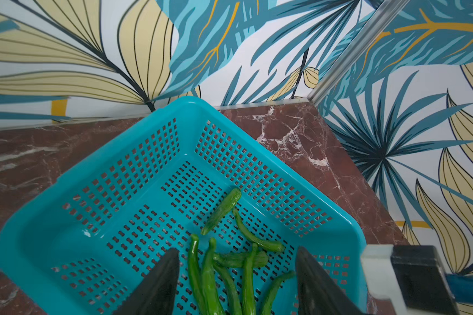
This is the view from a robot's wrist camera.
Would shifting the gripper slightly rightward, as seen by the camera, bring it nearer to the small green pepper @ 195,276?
no
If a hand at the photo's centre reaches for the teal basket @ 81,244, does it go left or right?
left
